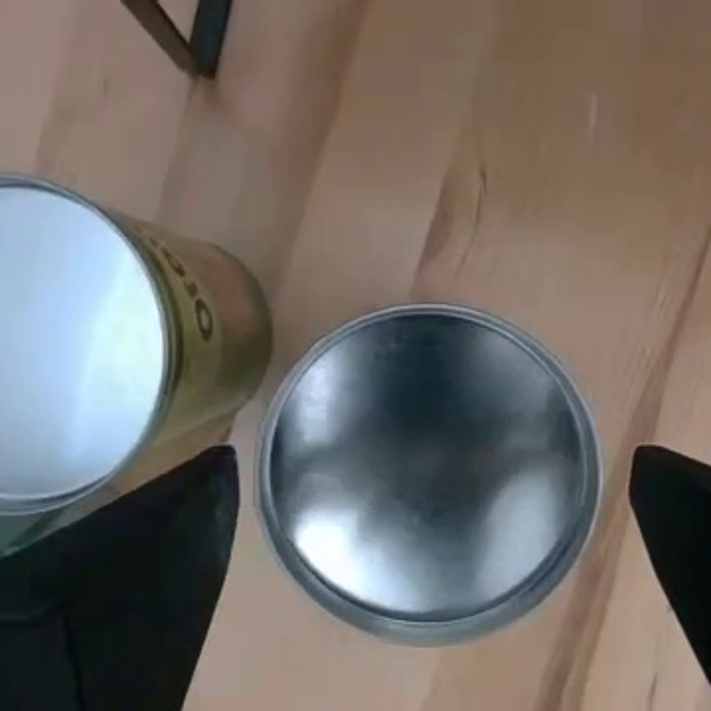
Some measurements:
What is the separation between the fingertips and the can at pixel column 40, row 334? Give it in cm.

Measured from the fingertips, the can at pixel column 40, row 334 is 8.6 cm away.

